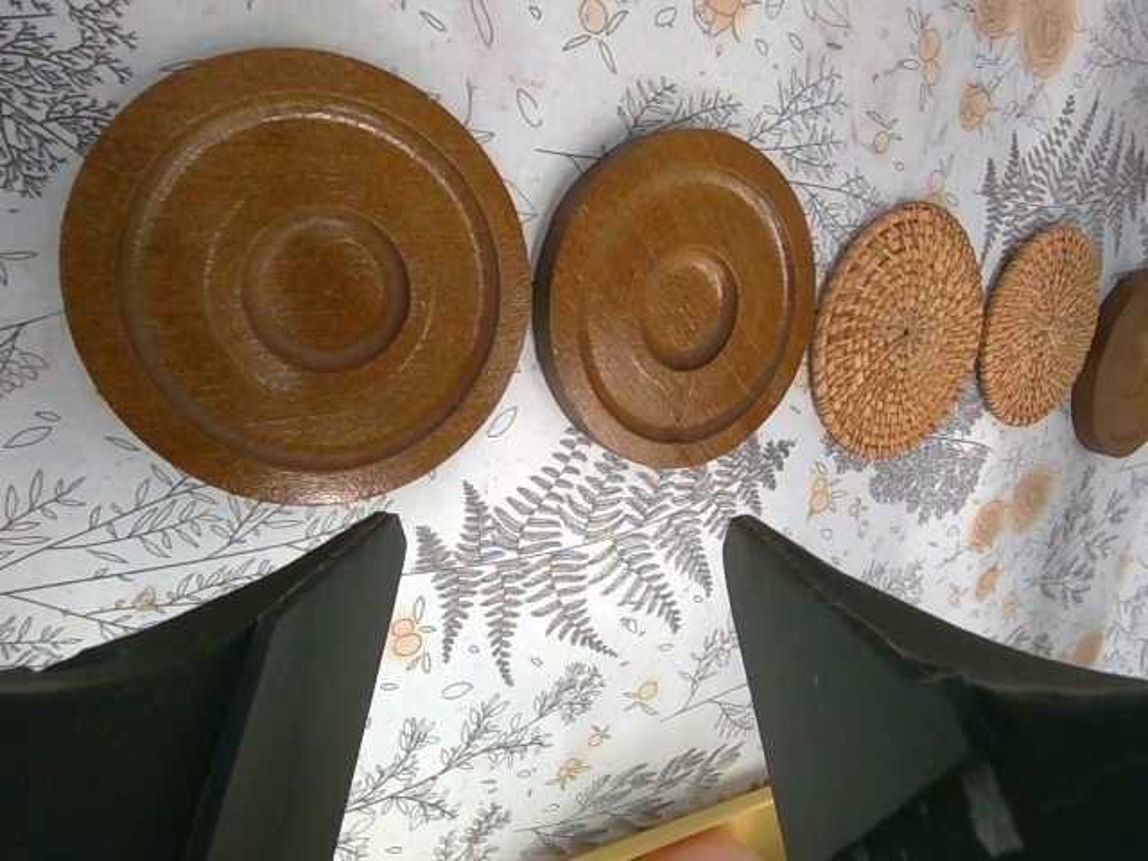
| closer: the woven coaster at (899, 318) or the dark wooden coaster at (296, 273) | dark wooden coaster |
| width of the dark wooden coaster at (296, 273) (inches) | 4.2 |
